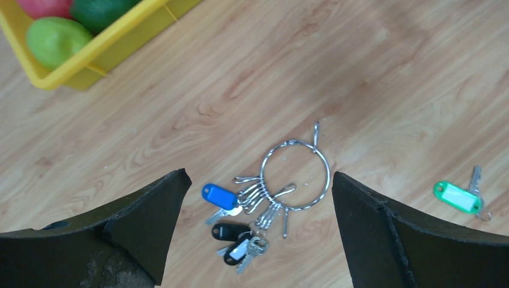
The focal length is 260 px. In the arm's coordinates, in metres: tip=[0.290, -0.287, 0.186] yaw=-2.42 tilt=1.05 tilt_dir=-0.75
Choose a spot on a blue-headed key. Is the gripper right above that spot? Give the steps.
Blue-headed key: pixel (216, 194)
Where the gripper would land: (280, 182)
Error right in the image ~ -0.077 m
Error up in the image ~ -0.016 m
Image right, in the arm's axes = (cos(yaw), sin(yaw)) = (cos(-2.42), sin(-2.42)) = (-0.751, -0.661)
Image up, in the arm's axes = (-sin(yaw), cos(yaw)) = (0.661, -0.751)
Move = error right * image right + error up * image up = -0.077 * (-0.751, -0.661) + (-0.016) * (0.661, -0.751) = (0.047, 0.063) m
Goal = tip + move = (0.290, -0.287) + (0.047, 0.063) = (0.337, -0.224) m
Distance to move = sqrt(0.047**2 + 0.063**2) = 0.079 m
Lined up (within 0.02 m)? 0.079 >= 0.02, so no
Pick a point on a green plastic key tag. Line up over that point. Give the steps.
Green plastic key tag: pixel (449, 193)
Where the gripper would land: (280, 182)
Error right in the image ~ 0.189 m
Error up in the image ~ -0.012 m
Image right, in the arm's axes = (cos(yaw), sin(yaw)) = (cos(-2.42), sin(-2.42)) = (-0.751, -0.661)
Image up, in the arm's axes = (-sin(yaw), cos(yaw)) = (0.661, -0.751)
Move = error right * image right + error up * image up = 0.189 * (-0.751, -0.661) + (-0.012) * (0.661, -0.751) = (-0.150, -0.116) m
Goal = tip + move = (0.290, -0.287) + (-0.150, -0.116) = (0.140, -0.403) m
Distance to move = sqrt((-0.150)**2 + (-0.116)**2) = 0.190 m
Lined up before the move (within 0.02 m)? 0.190 >= 0.02, so no
